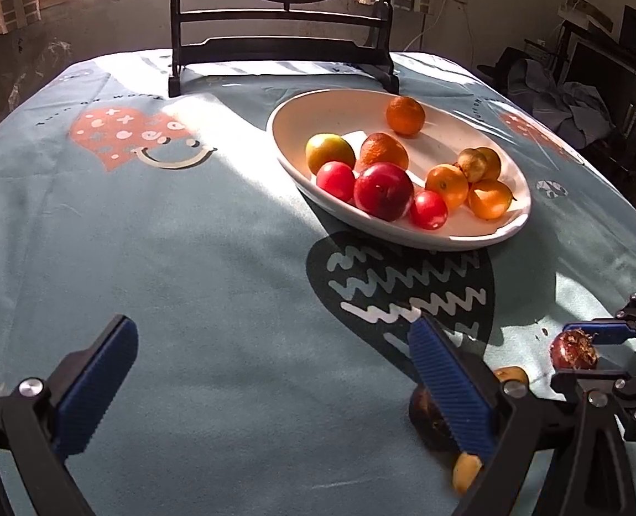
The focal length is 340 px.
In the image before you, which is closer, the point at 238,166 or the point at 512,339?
the point at 512,339

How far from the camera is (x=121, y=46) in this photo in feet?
2.615

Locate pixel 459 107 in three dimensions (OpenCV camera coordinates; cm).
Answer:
(23.3, -23.1, 47.3)

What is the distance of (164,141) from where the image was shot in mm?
296

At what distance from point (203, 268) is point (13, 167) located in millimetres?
241

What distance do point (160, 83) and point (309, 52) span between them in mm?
242

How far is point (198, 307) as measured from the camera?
0.186m

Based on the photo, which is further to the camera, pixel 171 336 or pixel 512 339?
pixel 512 339

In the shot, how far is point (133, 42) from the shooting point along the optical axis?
2.639 ft

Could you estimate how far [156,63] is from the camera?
0.478 meters

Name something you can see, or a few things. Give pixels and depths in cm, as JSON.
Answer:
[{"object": "light blue printed cloth", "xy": [161, 257], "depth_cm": 20.4}]

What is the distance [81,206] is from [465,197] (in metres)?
0.312

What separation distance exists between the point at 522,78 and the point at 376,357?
50.61 inches

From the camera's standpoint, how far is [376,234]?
226 mm

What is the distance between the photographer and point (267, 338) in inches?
7.14

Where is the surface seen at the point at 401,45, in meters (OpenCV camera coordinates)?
(0.329, -0.750, 1.028)

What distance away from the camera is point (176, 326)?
174mm
